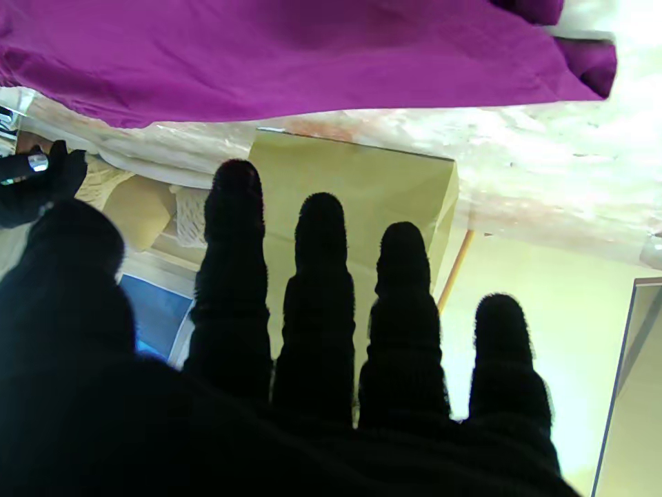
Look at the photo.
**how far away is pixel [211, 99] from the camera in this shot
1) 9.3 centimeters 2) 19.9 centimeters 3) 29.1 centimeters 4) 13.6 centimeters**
3

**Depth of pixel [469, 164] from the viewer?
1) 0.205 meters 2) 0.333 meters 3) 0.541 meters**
2

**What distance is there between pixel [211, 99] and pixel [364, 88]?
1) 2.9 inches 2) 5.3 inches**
2

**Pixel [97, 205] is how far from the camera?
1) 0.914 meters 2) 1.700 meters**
1

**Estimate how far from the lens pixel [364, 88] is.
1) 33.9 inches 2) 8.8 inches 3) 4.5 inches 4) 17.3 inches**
2

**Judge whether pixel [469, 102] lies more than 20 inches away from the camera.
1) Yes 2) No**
2

